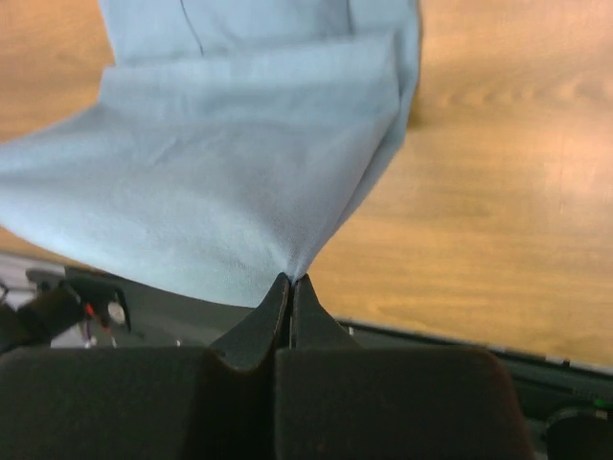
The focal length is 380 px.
the spot at pixel <199, 257> vs the spot at pixel <500, 110> closest: spot at pixel <199, 257>
range the spot at pixel <588, 108> to the spot at pixel <534, 124> (mm): 27
the spot at pixel <551, 93> distance from viewpoint (mm): 217
the spot at pixel <597, 253> distance from viewpoint (mm): 241
the spot at pixel <534, 124> distance from lens (mm): 226
sensor-to-spot at pixel <588, 108> distance (mm): 212
the spot at pixel <199, 257> → the spot at pixel <500, 110> length (mm): 198
